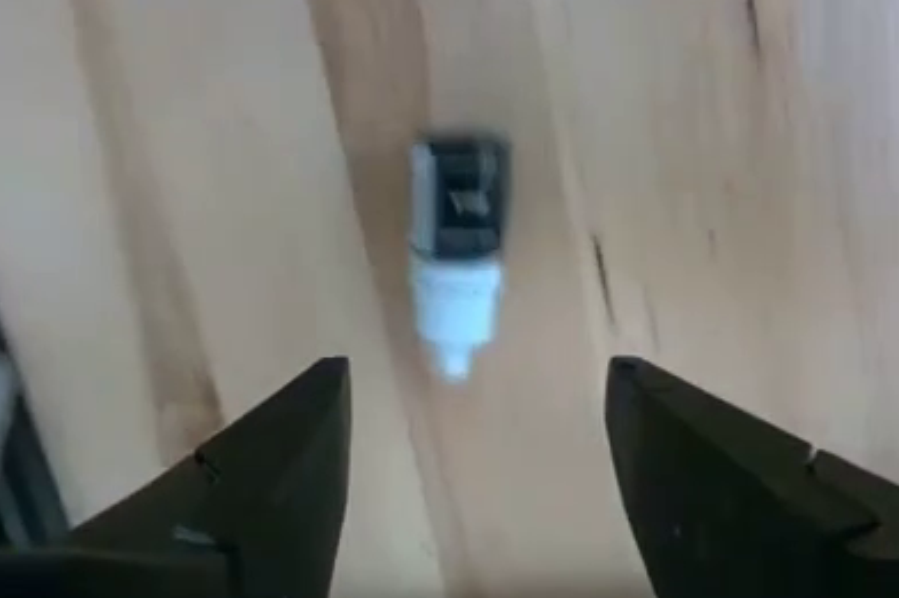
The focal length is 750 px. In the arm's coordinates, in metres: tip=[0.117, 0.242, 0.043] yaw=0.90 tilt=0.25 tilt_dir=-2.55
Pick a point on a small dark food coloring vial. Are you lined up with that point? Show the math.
Small dark food coloring vial: pixel (459, 159)
Spot straight below the gripper: (532, 291)
Error right in the image ≈ -0.013 m
Error up in the image ≈ 0.029 m
Image right, in the arm's axes = (cos(yaw), sin(yaw)) = (cos(0.90), sin(0.90)) = (0.622, 0.783)
Image up, in the arm's axes = (-sin(yaw), cos(yaw)) = (-0.783, 0.622)
Move = error right · image right + error up · image up = -0.013 · (0.622, 0.783) + 0.029 · (-0.783, 0.622) = (-0.031, 0.008) m
New position = tip + move = (0.117, 0.242) + (-0.031, 0.008) = (0.086, 0.250) m
Distance to move = √((-0.031)² + 0.008²) = 0.032 m
Lined up (within 0.02 m)? 0.032 ≥ 0.02, so no
